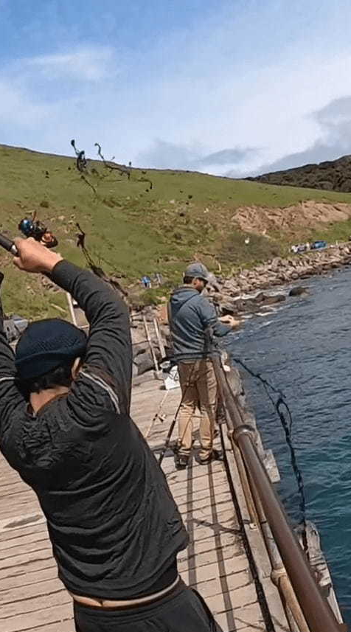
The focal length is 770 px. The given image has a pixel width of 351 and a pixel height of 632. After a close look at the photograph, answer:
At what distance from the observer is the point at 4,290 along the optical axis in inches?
1739

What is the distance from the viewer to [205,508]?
25.7 feet

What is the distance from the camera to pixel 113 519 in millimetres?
2852

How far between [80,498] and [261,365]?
2329 centimetres

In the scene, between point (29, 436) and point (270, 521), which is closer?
point (29, 436)

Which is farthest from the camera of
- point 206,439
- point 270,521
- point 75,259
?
point 75,259

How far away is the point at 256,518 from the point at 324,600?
364cm

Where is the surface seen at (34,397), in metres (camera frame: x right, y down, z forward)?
(-0.53, 0.30, 2.87)

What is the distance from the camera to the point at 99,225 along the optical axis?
235ft

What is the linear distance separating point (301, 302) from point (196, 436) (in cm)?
3228

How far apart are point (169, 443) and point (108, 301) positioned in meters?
8.03

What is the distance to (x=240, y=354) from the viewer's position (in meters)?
29.5

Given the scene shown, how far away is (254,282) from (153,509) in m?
54.5

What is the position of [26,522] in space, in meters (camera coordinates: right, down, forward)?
(-1.68, 2.33, 8.74)

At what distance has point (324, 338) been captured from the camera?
2843 cm

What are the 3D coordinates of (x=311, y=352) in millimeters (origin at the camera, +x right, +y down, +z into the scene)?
(4647, 1232, 26168)

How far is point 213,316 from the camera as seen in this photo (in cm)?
886

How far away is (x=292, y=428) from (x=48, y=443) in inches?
554

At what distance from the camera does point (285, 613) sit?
15.6ft

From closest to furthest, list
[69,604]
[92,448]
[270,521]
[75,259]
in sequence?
[92,448] → [270,521] → [69,604] → [75,259]

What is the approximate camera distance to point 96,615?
2.89 m

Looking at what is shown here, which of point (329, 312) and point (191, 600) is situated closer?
point (191, 600)

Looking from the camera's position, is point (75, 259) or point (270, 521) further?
point (75, 259)
